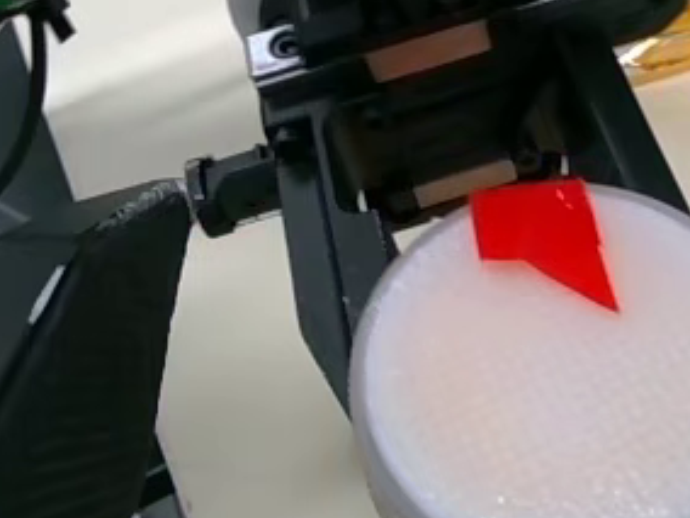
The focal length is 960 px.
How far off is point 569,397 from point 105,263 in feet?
0.133

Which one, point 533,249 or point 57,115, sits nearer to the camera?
point 533,249

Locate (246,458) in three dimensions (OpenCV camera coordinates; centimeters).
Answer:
(-2.9, 5.9, 30.0)

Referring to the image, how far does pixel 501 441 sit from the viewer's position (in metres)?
0.080

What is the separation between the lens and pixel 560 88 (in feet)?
0.496

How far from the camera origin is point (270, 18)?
168 millimetres

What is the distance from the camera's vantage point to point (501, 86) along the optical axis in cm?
15.6

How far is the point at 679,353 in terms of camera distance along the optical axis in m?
0.081

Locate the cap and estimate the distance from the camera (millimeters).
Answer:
(569, 400), 81 millimeters

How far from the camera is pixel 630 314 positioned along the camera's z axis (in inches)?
3.32

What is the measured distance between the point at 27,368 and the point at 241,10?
0.392 feet

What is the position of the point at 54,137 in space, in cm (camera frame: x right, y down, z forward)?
(-11.6, -5.0, 38.9)

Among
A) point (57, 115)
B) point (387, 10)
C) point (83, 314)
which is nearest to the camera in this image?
point (83, 314)

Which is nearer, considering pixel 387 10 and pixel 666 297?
pixel 666 297

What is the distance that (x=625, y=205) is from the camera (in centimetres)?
9.0

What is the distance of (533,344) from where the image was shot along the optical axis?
8.5cm
